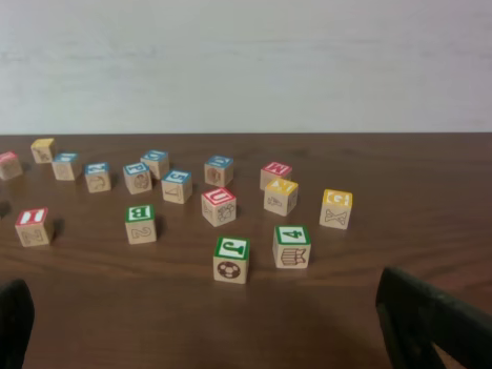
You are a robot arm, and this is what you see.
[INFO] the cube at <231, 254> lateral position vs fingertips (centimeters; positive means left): -3.1
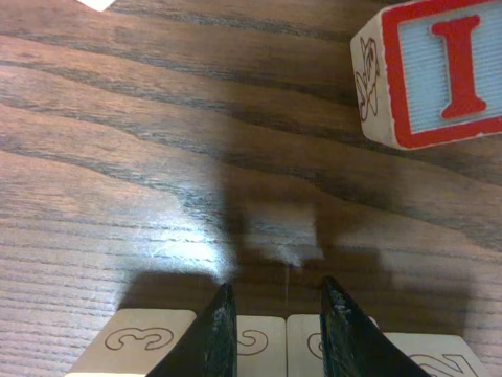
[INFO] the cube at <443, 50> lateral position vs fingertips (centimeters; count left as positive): -3.6
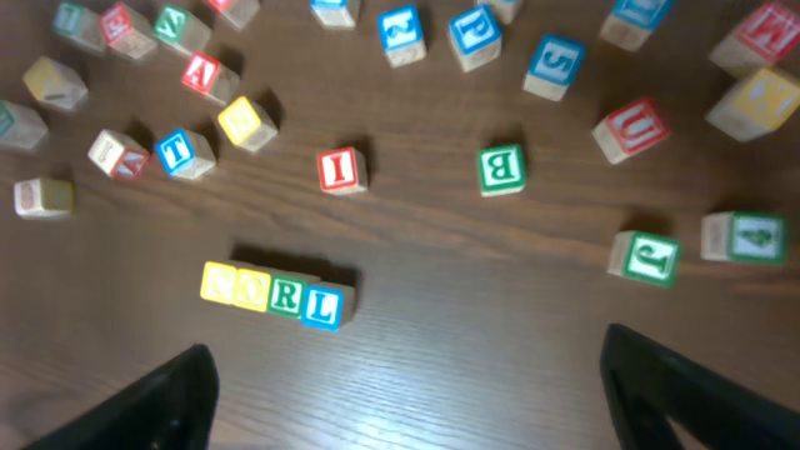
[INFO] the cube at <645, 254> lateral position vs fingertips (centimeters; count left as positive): -16.2
